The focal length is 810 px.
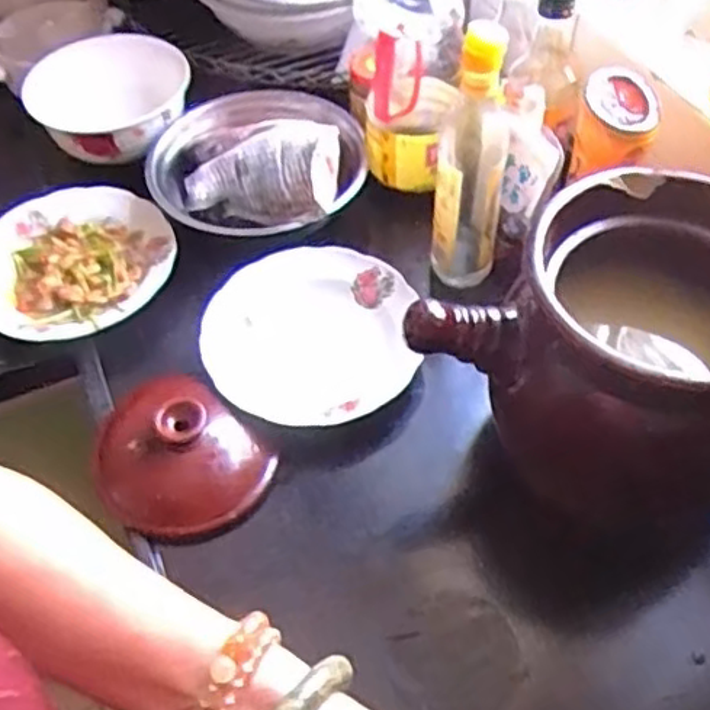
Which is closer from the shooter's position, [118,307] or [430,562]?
[430,562]

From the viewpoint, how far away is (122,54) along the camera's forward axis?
957mm

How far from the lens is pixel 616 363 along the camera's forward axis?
19.14 inches

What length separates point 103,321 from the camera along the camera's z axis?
771 mm

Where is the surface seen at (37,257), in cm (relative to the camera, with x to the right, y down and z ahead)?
(-33.1, -10.1, 83.2)

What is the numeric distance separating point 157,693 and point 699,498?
42.2cm

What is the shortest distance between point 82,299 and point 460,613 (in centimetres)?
46.2

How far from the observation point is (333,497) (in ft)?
2.222

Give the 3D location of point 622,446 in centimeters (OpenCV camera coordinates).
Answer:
(19.6, 6.7, 60.3)

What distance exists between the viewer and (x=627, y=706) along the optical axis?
58.6 centimetres

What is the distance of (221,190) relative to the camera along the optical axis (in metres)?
0.854

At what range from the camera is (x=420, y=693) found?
0.588 metres

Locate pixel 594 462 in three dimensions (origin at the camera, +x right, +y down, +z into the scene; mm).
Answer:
(180, 80, 618)

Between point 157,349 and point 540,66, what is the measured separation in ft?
1.438

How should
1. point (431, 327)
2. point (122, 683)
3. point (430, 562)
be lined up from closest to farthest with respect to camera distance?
point (122, 683) → point (431, 327) → point (430, 562)

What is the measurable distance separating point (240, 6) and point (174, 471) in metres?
0.549

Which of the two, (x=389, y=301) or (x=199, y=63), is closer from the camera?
(x=389, y=301)

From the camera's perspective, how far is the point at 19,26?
1.041 metres

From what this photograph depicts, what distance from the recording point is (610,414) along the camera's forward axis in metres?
0.587

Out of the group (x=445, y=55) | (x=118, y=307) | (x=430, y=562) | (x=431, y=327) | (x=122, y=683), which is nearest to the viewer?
(x=122, y=683)

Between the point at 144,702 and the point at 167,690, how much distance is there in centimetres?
1.3

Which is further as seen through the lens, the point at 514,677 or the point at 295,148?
the point at 295,148

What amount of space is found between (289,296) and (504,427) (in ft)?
0.918
